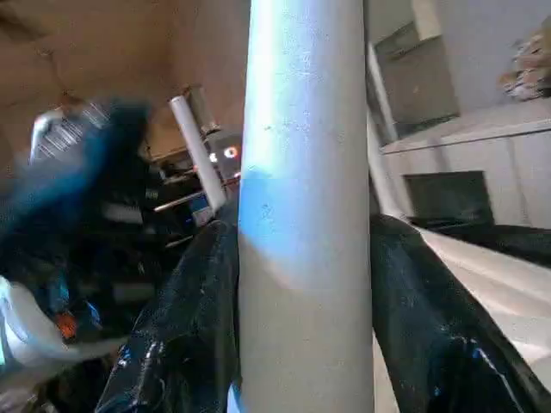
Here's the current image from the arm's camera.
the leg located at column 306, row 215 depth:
9 cm.
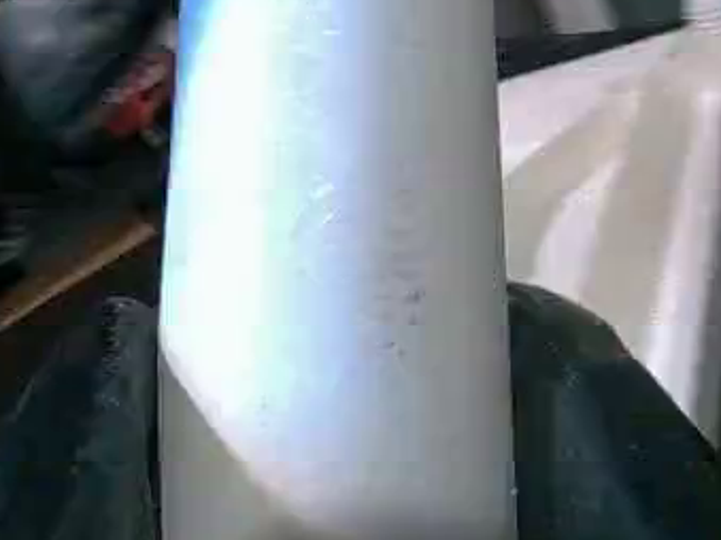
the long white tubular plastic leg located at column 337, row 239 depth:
8 cm.
